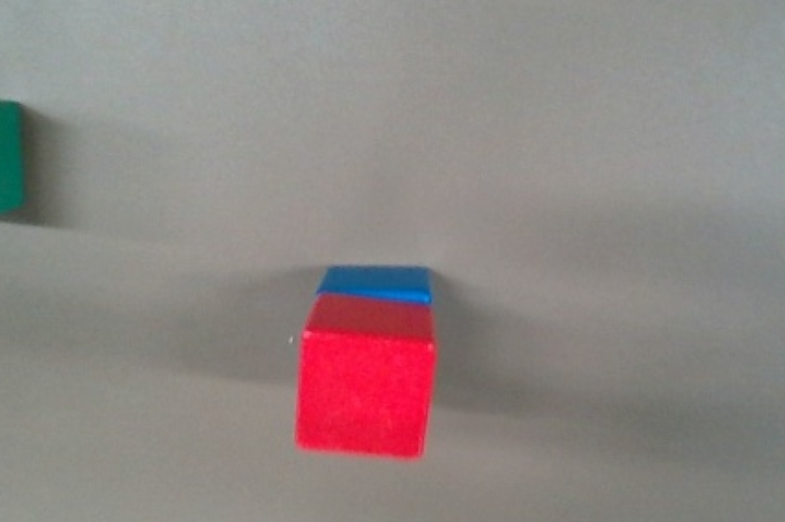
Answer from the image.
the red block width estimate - 2.0 inches
